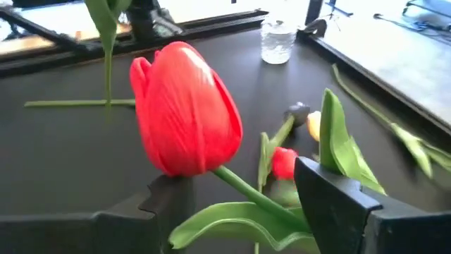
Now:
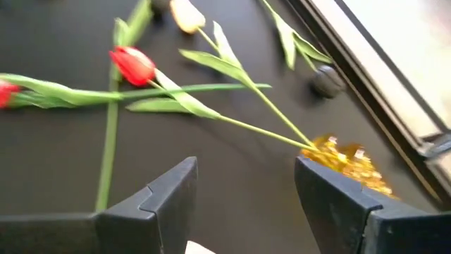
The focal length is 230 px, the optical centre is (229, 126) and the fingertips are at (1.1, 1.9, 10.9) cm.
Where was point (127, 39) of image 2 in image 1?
[271, 150]
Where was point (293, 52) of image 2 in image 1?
[426, 158]
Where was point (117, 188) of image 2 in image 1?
out of view
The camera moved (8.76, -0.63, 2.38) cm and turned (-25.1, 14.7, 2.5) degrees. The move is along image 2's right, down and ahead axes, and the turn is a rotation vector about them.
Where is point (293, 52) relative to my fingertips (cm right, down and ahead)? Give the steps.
Match in image 1: (426, 158)
Lens distortion: small
Corrected for the turn = (426, 158) rotated by (25.1, -14.7, -2.5) degrees = (345, 51)
Disparity in x = 345 − 293 = 52 px
Pixels from centre = 345 − 229 = 116 px
Depth = (focal length × move right − pixels from centre × move ahead) / disparity = (230 × 8.76 − 116 × 2.38) / 52 = (2014.8 − 276.08) / 52 = 1738.72 / 52 = 33.4 cm
Right of the camera = (x − centre x) × depth / focal length = (293 − 229) × 33.4 / 230 = 9.3 cm
Down from the camera = (y − centre y) × depth / focal length = (52 − 126) × 33.4 / 230 = -10.7 cm
Offset = (right, down, depth) − fingertips = (9.3, -10.7, 33.4) − (1.1, 1.9, 10.9) = (8.2, -12.6, 22.5) cm
Between the fingers? no
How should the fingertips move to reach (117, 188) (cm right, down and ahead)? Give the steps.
Match in image 1: out of view, so can't triangulate
Depth ≈ 23.8 cm
Right of the camera ≈ -11.8 cm
Down from the camera ≈ 6.5 cm
Offset = (right, down, depth) − fingertips = (-11.8, 6.5, 23.8) − (1.1, 1.9, 10.9) = (-12.9, 4.6, 12.9) cm
Between the fingers? no
